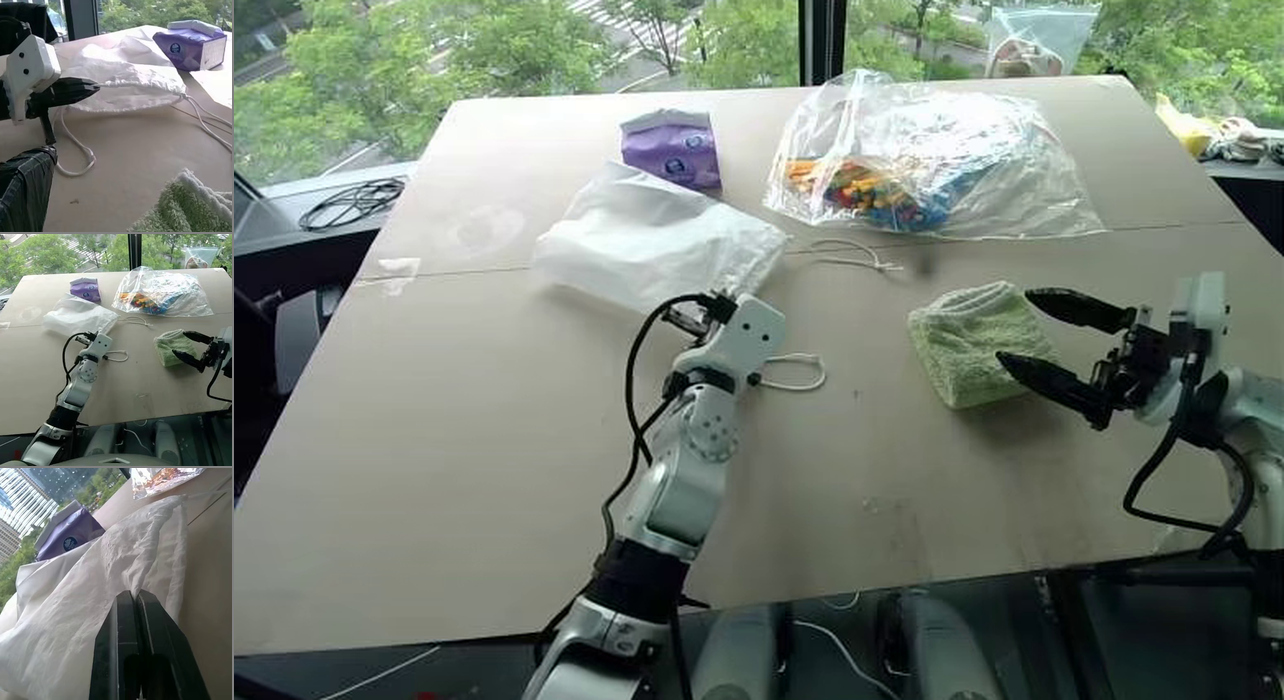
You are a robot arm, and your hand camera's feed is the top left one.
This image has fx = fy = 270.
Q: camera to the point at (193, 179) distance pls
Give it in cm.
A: 20.2 centimeters or so.
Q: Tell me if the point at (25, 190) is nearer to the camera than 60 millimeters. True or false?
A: False
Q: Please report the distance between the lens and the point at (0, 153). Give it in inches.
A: About 12.1 inches from the camera.
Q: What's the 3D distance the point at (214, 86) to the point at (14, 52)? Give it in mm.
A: My estimate is 275 millimeters.
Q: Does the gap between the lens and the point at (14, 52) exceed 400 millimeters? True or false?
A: False
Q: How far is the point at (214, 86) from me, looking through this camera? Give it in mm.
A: About 400 millimeters from the camera.
